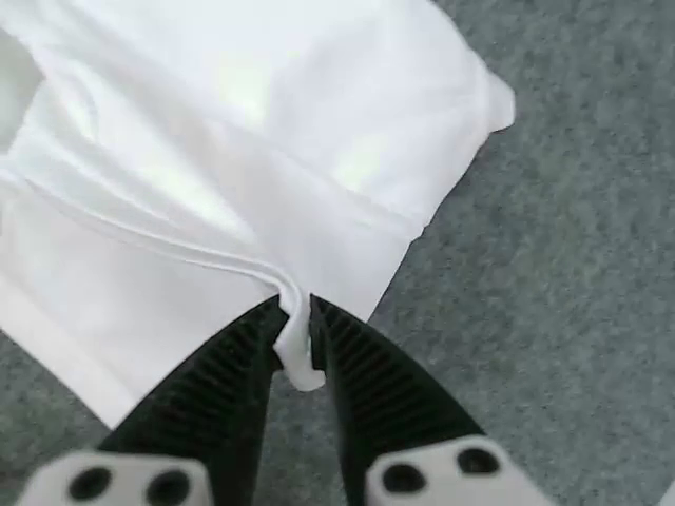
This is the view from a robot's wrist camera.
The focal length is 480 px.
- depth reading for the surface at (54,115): 6.8 inches
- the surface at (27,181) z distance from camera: 6.9 inches
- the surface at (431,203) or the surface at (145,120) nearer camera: The surface at (145,120)
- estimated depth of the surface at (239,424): 3.5 inches
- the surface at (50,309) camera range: 7.4 inches
